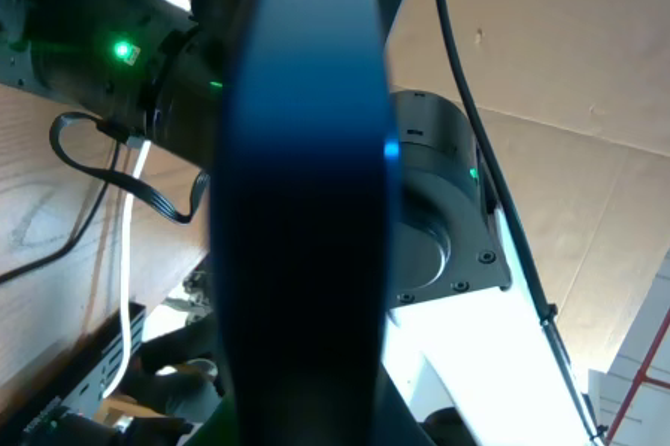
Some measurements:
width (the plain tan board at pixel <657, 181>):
11.9 cm
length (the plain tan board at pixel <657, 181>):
39.9 cm
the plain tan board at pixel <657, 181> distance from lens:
79.1 cm
